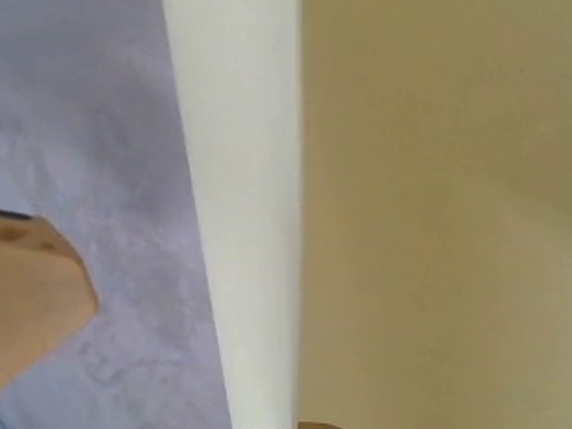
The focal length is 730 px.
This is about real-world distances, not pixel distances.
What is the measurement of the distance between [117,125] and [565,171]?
0.550 feet

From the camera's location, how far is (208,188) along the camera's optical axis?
0.682 feet

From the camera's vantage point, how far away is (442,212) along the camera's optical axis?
0.455ft

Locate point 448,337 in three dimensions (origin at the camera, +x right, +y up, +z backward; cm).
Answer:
(3.3, -2.4, -14.7)

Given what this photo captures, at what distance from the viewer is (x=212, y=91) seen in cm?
19.3

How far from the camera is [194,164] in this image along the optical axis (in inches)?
8.31

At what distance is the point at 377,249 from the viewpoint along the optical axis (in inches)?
6.17

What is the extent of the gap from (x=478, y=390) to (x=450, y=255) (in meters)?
0.03

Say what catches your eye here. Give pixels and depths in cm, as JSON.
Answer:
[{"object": "sheet", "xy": [539, 129], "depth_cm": 11.7}]

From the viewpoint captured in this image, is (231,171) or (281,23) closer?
(281,23)

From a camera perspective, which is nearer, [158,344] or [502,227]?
[502,227]

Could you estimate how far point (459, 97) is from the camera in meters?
0.13

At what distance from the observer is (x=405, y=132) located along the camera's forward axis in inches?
5.54

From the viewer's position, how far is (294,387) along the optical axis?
200 millimetres

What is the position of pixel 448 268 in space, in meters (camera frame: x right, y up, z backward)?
(0.031, -0.010, -0.141)

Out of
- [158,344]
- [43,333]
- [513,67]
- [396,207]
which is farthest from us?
[158,344]

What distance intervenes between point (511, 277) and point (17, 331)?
0.425ft

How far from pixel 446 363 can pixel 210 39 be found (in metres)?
0.10
